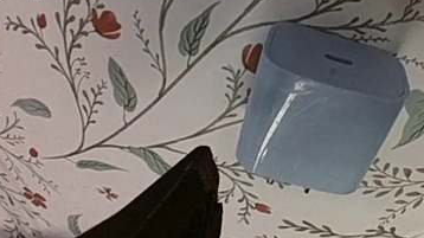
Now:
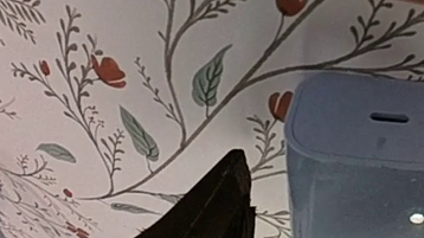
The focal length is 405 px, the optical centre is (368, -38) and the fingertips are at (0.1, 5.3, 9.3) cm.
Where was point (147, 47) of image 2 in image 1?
[147, 2]
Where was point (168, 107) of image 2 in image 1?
[155, 57]
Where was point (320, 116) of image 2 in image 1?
[288, 49]
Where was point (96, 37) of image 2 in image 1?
out of view
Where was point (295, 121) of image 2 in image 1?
[270, 49]
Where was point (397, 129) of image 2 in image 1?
[344, 67]
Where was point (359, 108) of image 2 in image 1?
[316, 49]
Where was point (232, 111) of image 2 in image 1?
[210, 61]
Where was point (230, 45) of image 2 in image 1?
[218, 2]
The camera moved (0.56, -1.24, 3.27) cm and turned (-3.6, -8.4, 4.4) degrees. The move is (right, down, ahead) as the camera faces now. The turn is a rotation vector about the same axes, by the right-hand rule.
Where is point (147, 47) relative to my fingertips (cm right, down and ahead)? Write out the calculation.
Match in image 1: (147, 2)
Lens distortion: noticeable, but triangulation still works here
Corrected for the turn = (147, 2) rotated by (3.6, 8.4, -4.4) degrees = (222, -12)
Parallax in x = 222 - 147 = 75 px
Pixels from centre = 222 - 368 = -146 px
Depth = (focal length · move right - pixels from centre · move ahead) / parallax = (405 · 0.56 - (-146) · 3.27) / 75 = (226.8 - (-477.42)) / 75 = 704.22 / 75 = 9.4 cm
Right of the camera ≈ -5.8 cm
Down from the camera ≈ 2.3 cm
Offset = (right, down, depth) - fingertips = (-5.8, 2.3, 9.4) - (0.1, 5.3, 9.3) = (-5.9, -3.0, 0.1) cm
Would closing now pinch that exact spot? no
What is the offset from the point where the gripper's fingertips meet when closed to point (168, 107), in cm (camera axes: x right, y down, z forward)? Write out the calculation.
Match in image 1: (155, 57)
Lens distortion: noticeable, but triangulation still works here
Corrected for the turn = (155, 57) rotated by (3.6, 8.4, -4.4) degrees = (234, 38)
Parallax in y = 38 - 107 = -69 px
Pixels from centre = 38 - (-38) = 76 px
Depth = (focal length · move down - pixels from centre · move ahead) / parallax = (405 · (-1.24) - 76 · 3.27) / (-69) = (-502.2 - 248.52) / (-69) = -750.72 / (-69) = 10.9 cm
Right of the camera ≈ -6.2 cm
Down from the camera ≈ 4.5 cm
Offset = (right, down, depth) - fingertips = (-6.2, 4.5, 10.9) - (0.1, 5.3, 9.3) = (-6.3, -0.8, 1.6) cm
Would closing now pinch that exact spot? no
